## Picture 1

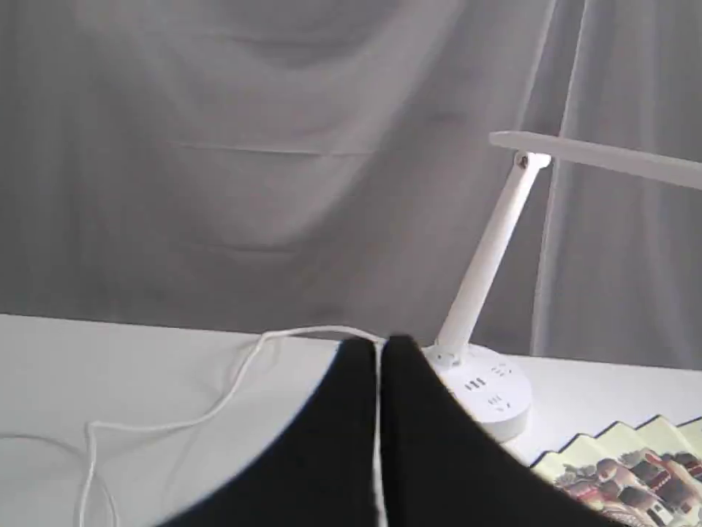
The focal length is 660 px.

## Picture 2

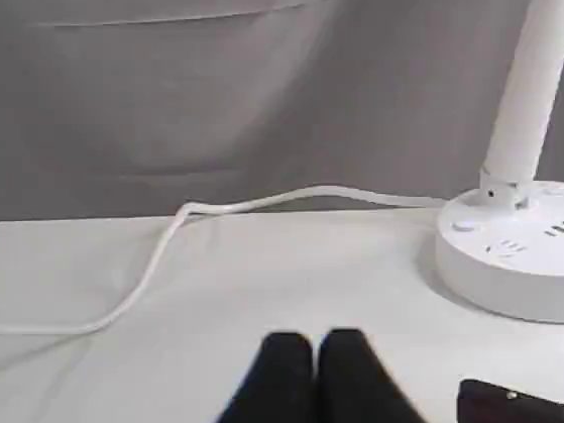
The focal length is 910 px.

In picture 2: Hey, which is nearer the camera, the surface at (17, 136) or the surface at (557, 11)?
the surface at (557, 11)

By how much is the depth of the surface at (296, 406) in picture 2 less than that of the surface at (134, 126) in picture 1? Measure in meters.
1.48 metres

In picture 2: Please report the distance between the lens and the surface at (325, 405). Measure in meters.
around 0.09 metres

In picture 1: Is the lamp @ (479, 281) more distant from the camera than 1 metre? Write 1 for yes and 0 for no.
0

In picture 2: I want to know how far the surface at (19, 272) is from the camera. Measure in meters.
around 0.64 metres

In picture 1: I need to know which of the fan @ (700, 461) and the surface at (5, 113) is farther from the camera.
the surface at (5, 113)

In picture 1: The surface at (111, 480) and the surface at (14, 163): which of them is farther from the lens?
the surface at (14, 163)

